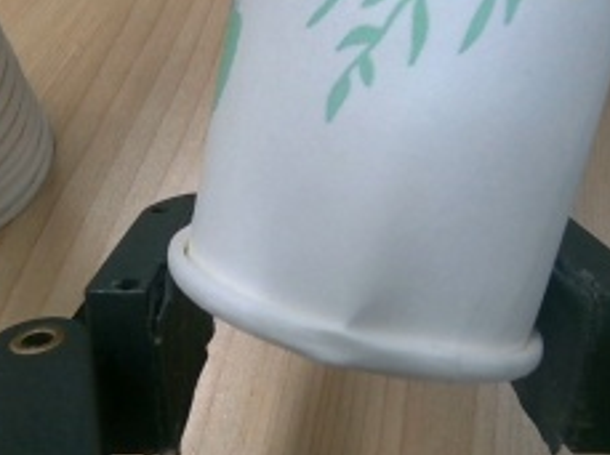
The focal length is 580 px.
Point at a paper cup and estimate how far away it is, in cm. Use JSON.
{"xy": [422, 41], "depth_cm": 6.0}
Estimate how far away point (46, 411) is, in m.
0.061
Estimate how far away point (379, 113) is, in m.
0.062
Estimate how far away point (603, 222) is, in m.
0.181
